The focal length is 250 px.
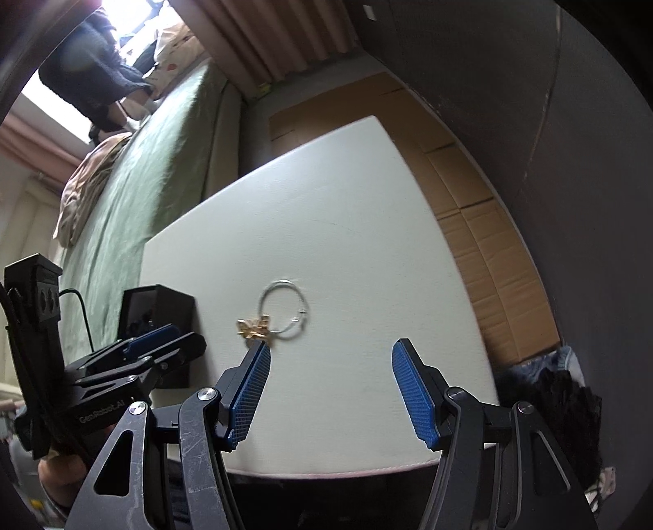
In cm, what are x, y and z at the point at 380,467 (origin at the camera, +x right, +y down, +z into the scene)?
(4.1, 15.5, 14.5)

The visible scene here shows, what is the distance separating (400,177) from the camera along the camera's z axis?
23.0 cm

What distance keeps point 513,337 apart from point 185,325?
2.206 ft

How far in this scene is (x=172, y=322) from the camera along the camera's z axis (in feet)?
0.794

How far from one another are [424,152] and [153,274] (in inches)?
32.99

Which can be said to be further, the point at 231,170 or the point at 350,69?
the point at 350,69

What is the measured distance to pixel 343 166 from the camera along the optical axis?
26.2cm

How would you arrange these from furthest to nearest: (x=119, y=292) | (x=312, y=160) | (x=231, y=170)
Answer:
(x=231, y=170)
(x=119, y=292)
(x=312, y=160)

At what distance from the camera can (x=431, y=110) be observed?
81.2 cm

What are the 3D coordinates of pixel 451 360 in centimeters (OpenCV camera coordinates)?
(9.1, 6.9, 15.9)

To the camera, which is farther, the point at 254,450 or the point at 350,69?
the point at 350,69

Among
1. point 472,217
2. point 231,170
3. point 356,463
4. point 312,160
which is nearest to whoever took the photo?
point 356,463

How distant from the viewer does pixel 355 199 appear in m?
0.241

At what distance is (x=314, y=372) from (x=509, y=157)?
65.3 cm

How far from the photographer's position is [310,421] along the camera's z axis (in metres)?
0.181

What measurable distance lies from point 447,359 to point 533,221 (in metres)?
0.551

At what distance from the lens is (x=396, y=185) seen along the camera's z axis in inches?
8.98

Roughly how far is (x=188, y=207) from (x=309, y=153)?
0.420 meters

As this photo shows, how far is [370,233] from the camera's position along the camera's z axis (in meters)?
0.222

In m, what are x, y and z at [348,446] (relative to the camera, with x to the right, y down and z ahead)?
(0.017, 0.143, 0.162)

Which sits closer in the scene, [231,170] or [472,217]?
[472,217]

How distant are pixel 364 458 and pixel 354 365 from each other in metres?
0.079

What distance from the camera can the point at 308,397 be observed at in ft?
0.627
